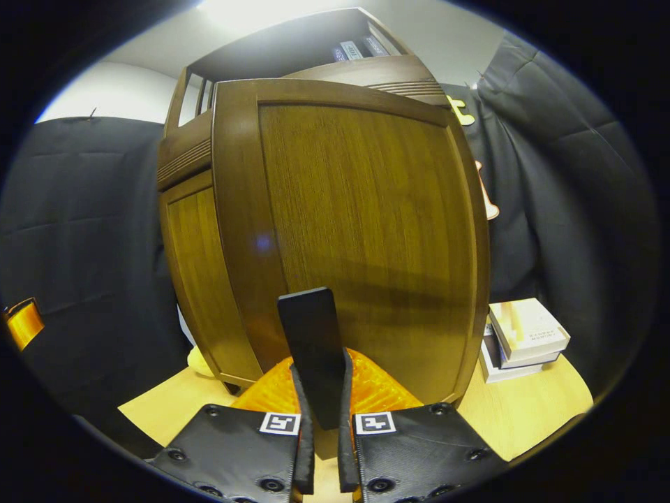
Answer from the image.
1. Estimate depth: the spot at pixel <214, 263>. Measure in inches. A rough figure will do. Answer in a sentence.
The spot at pixel <214, 263> sits 13 in from the camera.
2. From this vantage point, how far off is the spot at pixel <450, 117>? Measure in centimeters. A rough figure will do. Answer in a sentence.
Along the camera's viewing axis, the spot at pixel <450, 117> is 18 cm out.
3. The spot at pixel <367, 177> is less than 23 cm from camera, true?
yes
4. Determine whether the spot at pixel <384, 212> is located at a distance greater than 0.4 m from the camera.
no
